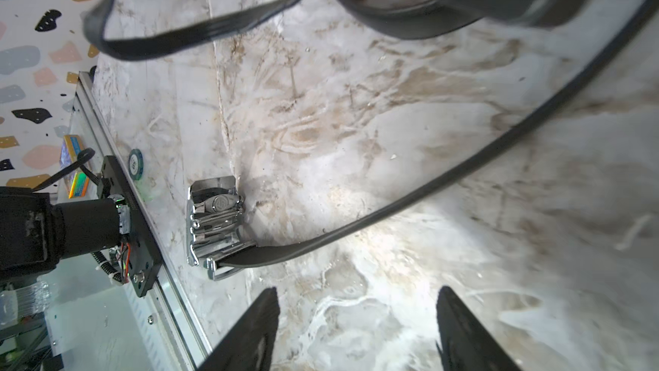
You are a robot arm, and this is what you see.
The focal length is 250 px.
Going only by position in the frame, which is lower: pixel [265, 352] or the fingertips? Pixel [265, 352] is lower in the frame.
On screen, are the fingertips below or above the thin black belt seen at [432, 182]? In the picture, the fingertips are below the thin black belt seen at [432, 182].
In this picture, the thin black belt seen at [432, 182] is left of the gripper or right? That's right.
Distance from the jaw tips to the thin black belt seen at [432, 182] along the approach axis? The thin black belt seen at [432, 182]: 6.3 cm.
